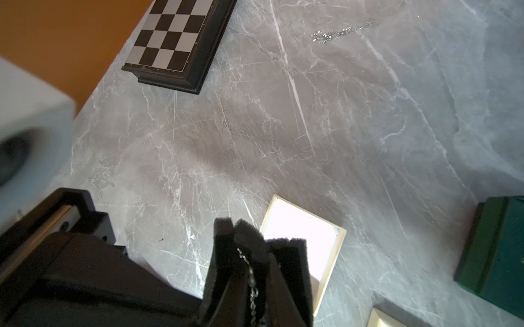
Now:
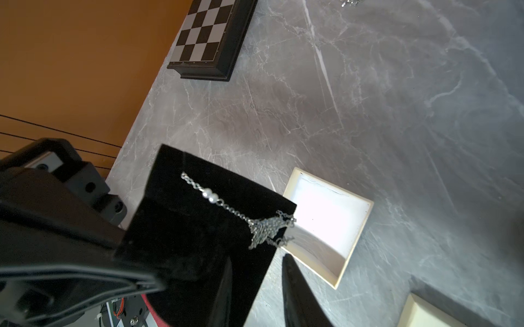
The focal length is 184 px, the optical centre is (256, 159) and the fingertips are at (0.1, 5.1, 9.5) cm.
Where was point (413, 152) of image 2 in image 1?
[372, 181]
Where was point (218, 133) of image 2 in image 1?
[186, 149]
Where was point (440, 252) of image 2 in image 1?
[394, 269]
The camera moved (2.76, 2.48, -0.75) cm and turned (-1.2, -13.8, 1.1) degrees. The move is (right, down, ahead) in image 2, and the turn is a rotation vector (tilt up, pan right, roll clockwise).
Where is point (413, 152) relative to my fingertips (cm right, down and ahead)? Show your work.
In image 1: (372, 181)
Lens distortion: small
Corrected for the turn = (372, 181) rotated by (1.2, 13.8, -1.1) degrees = (447, 178)
Shift in x = 447 - 413 = 34 px
Pixels from centre = 447 - 256 = 191 px
Depth = (focal length × move right - pixels from centre × move ahead) / shift = (184 × 2.76 - 191 × (-0.75)) / 34 = (507.84 - (-143.25)) / 34 = 651.09 / 34 = 19.1 cm
Right of the camera = (x - centre x) × depth / focal length = (413 - 256) × 19.1 / 184 = 16.3 cm
Down from the camera = (y - centre y) × depth / focal length = (152 - 159) × 19.1 / 184 = -0.7 cm
Offset = (right, down, depth) - fingertips = (16.3, -0.7, 19.1) - (0.1, 5.1, 9.5) = (16.2, -5.8, 9.6) cm
Would the fingertips close on that exact spot? no
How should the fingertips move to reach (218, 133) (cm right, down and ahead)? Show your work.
In image 1: (186, 149)
Lens distortion: small
Corrected for the turn = (186, 149) rotated by (1.2, 13.8, -1.1) degrees = (233, 147)
Shift in x = 233 - 218 = 15 px
Pixels from centre = 233 - 256 = -23 px
Depth = (focal length × move right - pixels from centre × move ahead) / shift = (184 × 2.76 - (-23) × (-0.75)) / 15 = (507.84 - 17.25) / 15 = 490.59 / 15 = 32.7 cm
Right of the camera ≈ -6.7 cm
Down from the camera ≈ -4.4 cm
Offset = (right, down, depth) - fingertips = (-6.7, -4.4, 32.7) - (0.1, 5.1, 9.5) = (-6.8, -9.5, 23.2) cm
Would the fingertips close on that exact spot? no
